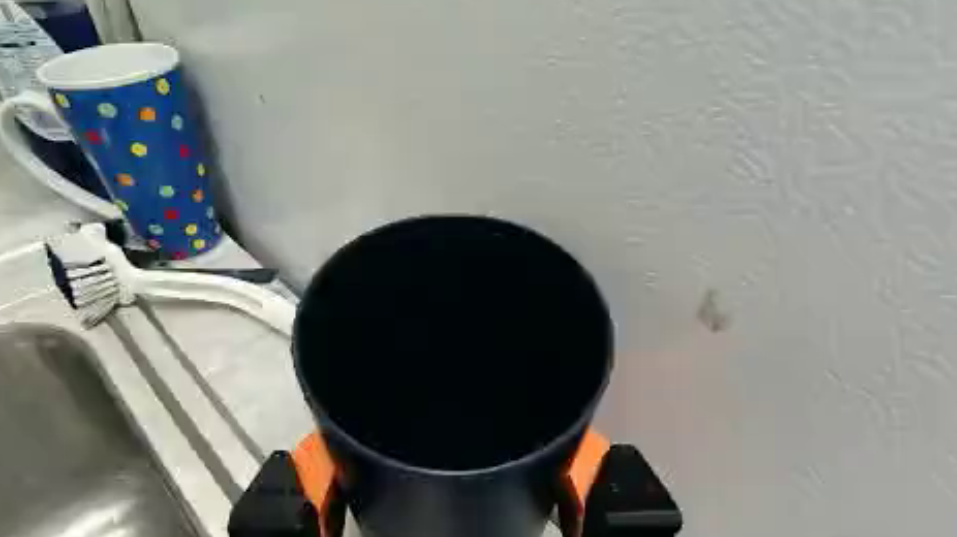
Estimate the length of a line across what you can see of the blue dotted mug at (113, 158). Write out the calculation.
Actual size ≈ 12.6 cm
Endpoints: (39, 180), (200, 134)
Size in the image = √((200 - 39)² + (180 - 134)²) = 167 px
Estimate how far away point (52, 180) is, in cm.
36.6
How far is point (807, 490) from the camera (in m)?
0.146
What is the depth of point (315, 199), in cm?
30.3
